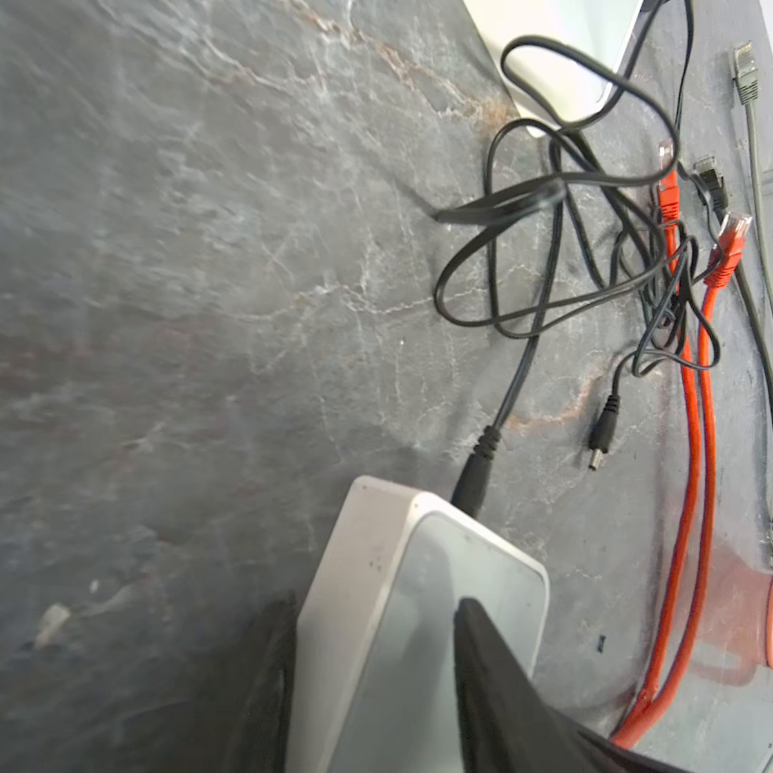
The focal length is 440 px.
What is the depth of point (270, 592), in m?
0.097
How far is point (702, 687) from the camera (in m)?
0.313
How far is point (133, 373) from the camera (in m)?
0.080
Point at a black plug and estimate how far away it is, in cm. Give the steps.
Pixel: (606, 422)
Endpoints: (591, 469), (616, 393)
Size in pixels = √((616 − 591)² + (469 − 393)²) = 80 px
Physical size ≈ 3.6 cm
Distance from the camera = focal length × physical size ÷ size in pixels = 440 × 3.6 ÷ 80 = 19.8 cm
